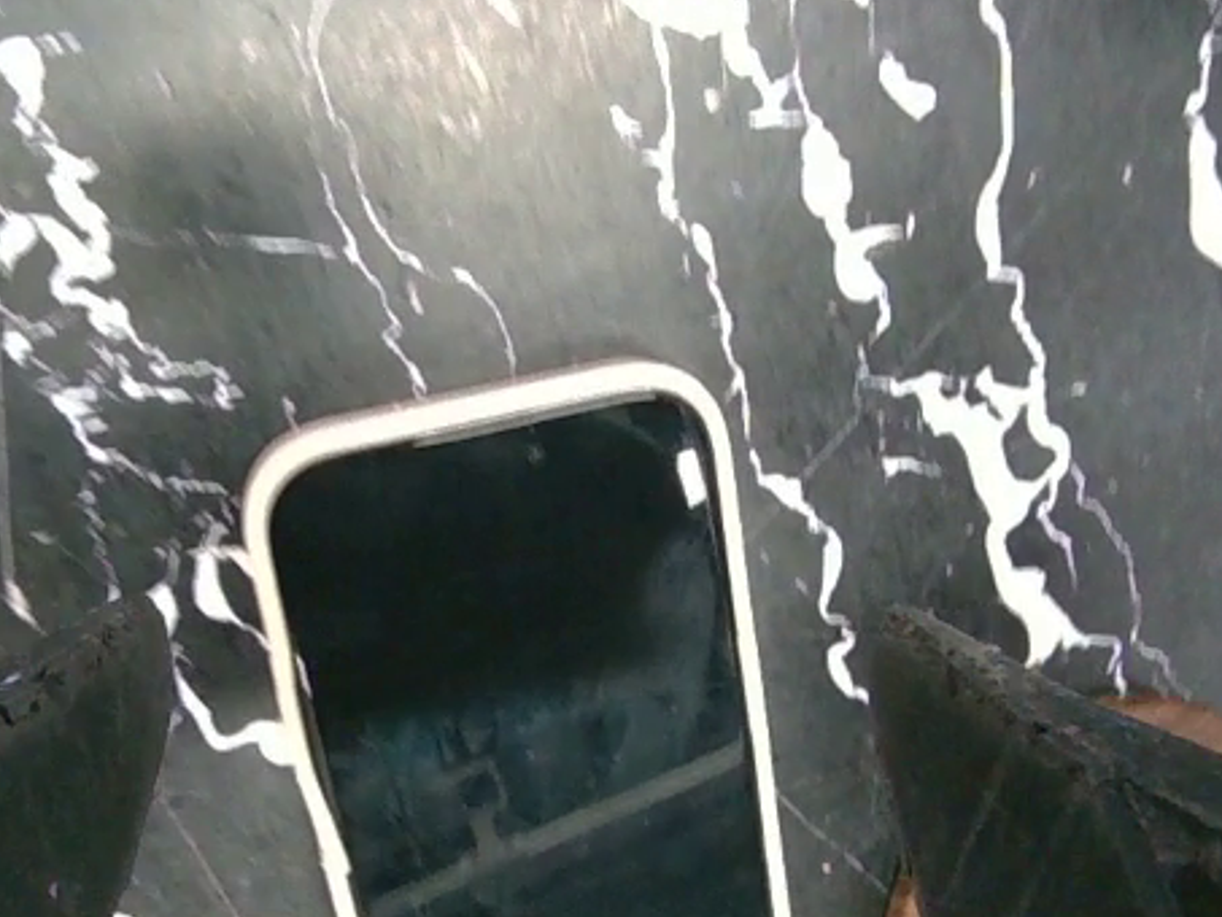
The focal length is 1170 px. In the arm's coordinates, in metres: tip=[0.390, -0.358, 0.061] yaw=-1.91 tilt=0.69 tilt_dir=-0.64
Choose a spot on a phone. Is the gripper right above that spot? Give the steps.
Phone: pixel (495, 554)
Where the gripper would land: (470, 563)
Gap right in the picture ≈ 0.004 m
Gap up in the picture ≈ 0.001 m
Picture right, in the arm's axes = (cos(yaw), sin(yaw)) = (cos(-1.91), sin(-1.91)) = (-0.333, -0.943)
Picture up, in the arm's axes = (-sin(yaw), cos(yaw)) = (0.943, -0.333)
Move = gap right × picture right + gap up × picture up = 0.004 × (-0.333, -0.943) + 0.001 × (0.943, -0.333) = (0.000, -0.004) m
Target = tip + move = (0.390, -0.358) + (0.000, -0.004) = (0.390, -0.362) m
Length of the move = √(0.000² + (-0.004)²) = 0.004 m
Lined up (within 0.02 m)? 0.004 < 0.02, so yes
